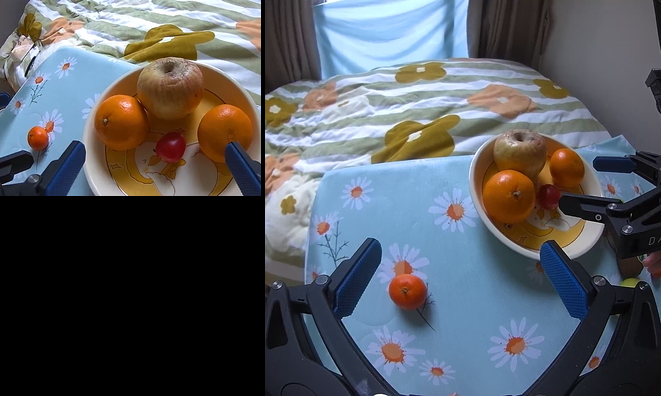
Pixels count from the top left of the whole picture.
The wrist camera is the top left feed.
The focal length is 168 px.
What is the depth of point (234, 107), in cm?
15.0
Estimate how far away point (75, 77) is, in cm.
28.0
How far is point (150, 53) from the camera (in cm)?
51.6
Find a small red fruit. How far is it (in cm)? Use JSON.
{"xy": [170, 146], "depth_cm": 16.1}
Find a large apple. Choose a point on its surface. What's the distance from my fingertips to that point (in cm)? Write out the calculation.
Where the fingertips would meet: at (155, 142), depth ~ 12.9 cm
Large apple: at (169, 88), depth ~ 15.1 cm
Ahead = object depth - fingertip depth = 15.1 - 12.9 = 2.2 cm
Right of the fingertips ~ 1.3 cm
Down from the fingertips ~ -4.3 cm
Straight-line distance = sqrt(ahead**2 + right**2 + down**2) = sqrt(2.2**2 + 1.3**2 + (-4.3)**2) = 5.0 cm
